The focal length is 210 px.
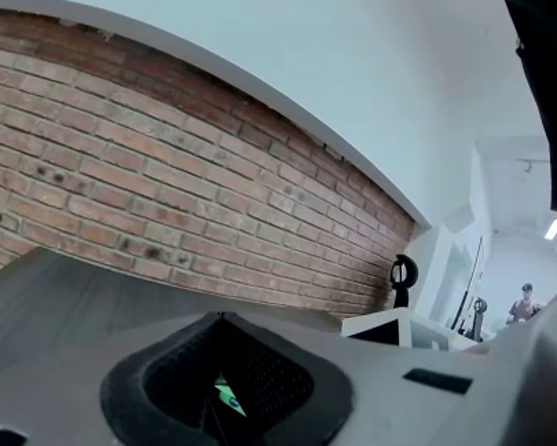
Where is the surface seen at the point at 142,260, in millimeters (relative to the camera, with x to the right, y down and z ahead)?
(-399, 121, 526)

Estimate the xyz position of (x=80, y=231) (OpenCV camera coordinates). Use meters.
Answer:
(-0.543, 0.034, 0.410)

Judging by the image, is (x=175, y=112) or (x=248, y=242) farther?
(x=248, y=242)

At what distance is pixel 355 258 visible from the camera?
3.598ft

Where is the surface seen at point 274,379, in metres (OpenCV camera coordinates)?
(0.001, 0.058, 0.069)

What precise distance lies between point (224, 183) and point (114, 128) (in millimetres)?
379

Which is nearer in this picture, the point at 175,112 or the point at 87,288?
the point at 87,288

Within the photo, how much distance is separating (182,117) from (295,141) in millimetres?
426

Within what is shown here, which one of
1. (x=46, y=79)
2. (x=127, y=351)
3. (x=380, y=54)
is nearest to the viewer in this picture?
(x=127, y=351)

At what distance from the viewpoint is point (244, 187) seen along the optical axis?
0.68 metres

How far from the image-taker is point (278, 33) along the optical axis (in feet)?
1.73

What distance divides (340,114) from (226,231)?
576mm

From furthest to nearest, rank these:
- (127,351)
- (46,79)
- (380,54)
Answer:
(380,54)
(46,79)
(127,351)

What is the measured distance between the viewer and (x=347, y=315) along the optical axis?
45.60 inches

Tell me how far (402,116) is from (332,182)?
0.54 meters

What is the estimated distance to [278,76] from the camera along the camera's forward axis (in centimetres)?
54.6

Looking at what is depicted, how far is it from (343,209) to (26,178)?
3.915 feet

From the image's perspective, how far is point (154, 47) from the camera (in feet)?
1.33

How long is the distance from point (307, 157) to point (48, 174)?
0.89 m

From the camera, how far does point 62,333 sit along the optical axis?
19.5 cm

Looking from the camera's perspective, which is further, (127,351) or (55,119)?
(55,119)

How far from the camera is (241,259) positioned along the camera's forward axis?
72.0 centimetres

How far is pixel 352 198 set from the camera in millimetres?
1013
